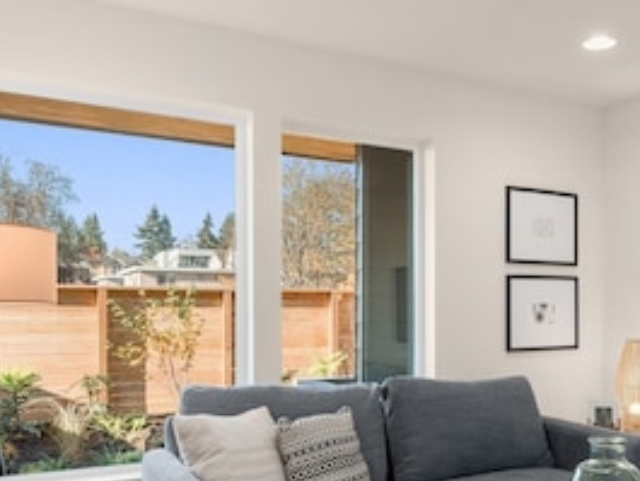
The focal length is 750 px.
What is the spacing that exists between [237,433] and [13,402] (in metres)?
1.06

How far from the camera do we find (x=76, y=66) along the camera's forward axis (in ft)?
11.0

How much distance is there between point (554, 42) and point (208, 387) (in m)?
2.24

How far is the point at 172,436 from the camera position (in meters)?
3.05

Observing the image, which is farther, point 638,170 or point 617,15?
point 638,170

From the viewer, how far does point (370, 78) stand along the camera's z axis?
153 inches

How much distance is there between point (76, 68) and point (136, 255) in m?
0.80

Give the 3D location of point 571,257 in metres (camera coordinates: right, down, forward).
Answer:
(1.51, 0.10, 4.30)

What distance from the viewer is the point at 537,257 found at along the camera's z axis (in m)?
4.20

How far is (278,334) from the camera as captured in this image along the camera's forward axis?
3.59m

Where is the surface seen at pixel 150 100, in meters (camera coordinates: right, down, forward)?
(-0.72, -0.60, 3.54)

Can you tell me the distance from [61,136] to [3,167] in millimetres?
268

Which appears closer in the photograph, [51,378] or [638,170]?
[51,378]

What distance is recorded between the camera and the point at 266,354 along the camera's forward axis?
11.6 feet

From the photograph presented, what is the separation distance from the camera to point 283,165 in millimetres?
3830

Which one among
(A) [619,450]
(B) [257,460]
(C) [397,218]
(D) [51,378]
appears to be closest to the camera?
(A) [619,450]

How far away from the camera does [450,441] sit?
3247 millimetres

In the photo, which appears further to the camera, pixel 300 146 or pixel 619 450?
pixel 300 146

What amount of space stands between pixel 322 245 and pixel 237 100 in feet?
2.65

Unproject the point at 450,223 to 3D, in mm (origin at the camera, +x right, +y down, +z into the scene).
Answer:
(717, -86, 4011)

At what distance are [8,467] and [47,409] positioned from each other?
0.27 meters

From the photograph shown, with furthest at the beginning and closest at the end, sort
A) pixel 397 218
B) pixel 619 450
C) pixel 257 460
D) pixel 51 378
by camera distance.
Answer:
pixel 397 218, pixel 51 378, pixel 257 460, pixel 619 450

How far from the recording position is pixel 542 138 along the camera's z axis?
14.1ft
